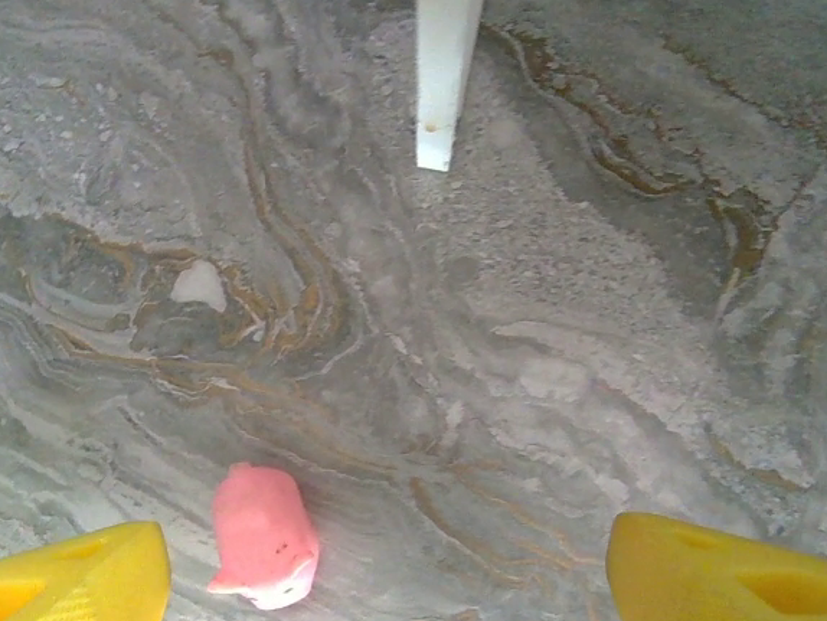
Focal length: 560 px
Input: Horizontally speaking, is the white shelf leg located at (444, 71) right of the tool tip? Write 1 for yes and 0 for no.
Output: 1
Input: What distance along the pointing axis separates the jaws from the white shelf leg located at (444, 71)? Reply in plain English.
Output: The gripper's remaining advance to be level with the white shelf leg located at (444, 71) is 9.0 centimeters.
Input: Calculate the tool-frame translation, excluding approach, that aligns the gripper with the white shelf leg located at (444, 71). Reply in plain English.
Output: The in-plane displacement from the gripper axis to the white shelf leg located at (444, 71) amounts to 1.5 centimeters to the right and 7.1 centimeters up.
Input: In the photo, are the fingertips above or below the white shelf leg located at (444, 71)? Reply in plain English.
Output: The fingertips appear below the white shelf leg located at (444, 71) in the photo.
